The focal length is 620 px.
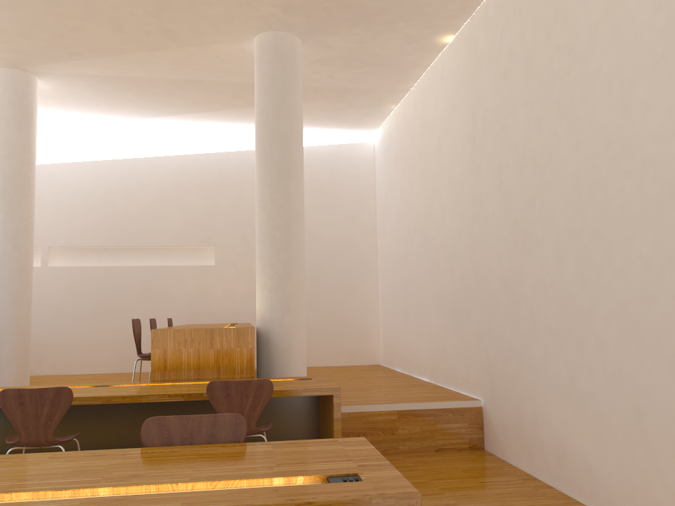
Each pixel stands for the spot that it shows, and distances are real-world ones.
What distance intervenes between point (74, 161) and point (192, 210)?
66.7 inches

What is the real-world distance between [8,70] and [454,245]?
481 centimetres

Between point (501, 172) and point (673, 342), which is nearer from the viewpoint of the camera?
point (673, 342)

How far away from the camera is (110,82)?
6.70 m

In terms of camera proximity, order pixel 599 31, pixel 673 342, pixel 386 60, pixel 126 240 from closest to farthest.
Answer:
pixel 673 342 < pixel 599 31 < pixel 386 60 < pixel 126 240

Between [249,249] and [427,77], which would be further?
[249,249]

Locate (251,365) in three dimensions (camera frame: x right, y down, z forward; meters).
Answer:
(-0.65, 0.84, 4.66)

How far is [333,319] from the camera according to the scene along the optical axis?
846cm

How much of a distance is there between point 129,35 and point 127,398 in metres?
3.40

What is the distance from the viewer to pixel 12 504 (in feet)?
5.12

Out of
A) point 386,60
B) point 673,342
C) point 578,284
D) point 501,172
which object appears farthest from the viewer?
point 386,60

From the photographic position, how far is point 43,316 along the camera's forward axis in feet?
25.9

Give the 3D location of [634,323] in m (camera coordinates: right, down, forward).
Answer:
(1.43, 0.34, 2.99)

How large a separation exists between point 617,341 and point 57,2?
15.8ft

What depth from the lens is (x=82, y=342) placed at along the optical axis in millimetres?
7942

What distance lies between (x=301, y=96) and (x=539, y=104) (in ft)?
7.53

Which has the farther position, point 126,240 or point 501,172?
point 126,240

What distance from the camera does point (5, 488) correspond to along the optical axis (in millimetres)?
1707

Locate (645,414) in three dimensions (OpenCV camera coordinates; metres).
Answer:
(1.44, 0.76, 2.91)

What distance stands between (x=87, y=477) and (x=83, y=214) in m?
6.90

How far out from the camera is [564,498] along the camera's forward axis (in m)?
3.53

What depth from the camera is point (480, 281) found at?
193 inches

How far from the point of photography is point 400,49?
19.0ft
